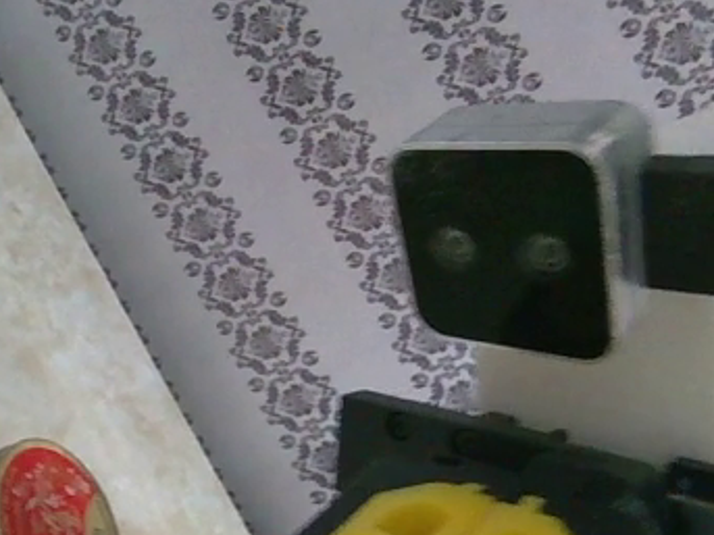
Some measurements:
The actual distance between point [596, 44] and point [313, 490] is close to 440mm.
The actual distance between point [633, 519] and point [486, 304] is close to 46mm.
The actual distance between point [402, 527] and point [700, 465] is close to 60mm.
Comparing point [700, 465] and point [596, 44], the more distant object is point [596, 44].
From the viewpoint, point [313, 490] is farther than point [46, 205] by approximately 124mm.
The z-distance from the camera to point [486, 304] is 160mm.
